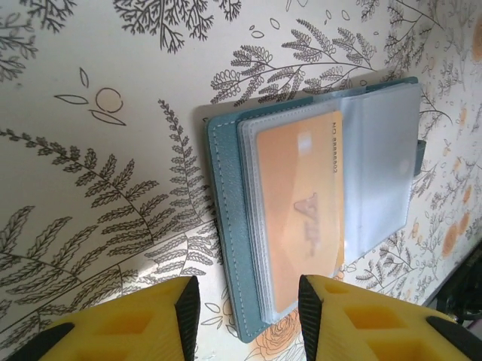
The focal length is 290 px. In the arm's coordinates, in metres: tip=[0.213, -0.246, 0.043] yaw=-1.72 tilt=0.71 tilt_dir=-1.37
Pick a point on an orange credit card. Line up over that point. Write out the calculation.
Orange credit card: pixel (300, 153)
Spot straight below the gripper: (200, 254)
Error right in the picture ≈ 0.044 m
Error up in the picture ≈ 0.037 m
Picture right, in the arm's axes = (cos(yaw), sin(yaw)) = (cos(-1.72), sin(-1.72)) = (-0.149, -0.989)
Picture up, in the arm's axes = (-sin(yaw), cos(yaw)) = (0.989, -0.149)
Move = error right × picture right + error up × picture up = 0.044 × (-0.149, -0.989) + 0.037 × (0.989, -0.149) = (0.030, -0.049) m
Target = tip + move = (0.213, -0.246) + (0.030, -0.049) = (0.243, -0.295) m
Length of the move = √(0.030² + (-0.049)²) = 0.057 m
Lined up already (within 0.02 m)? 0.057 ≥ 0.02, so no
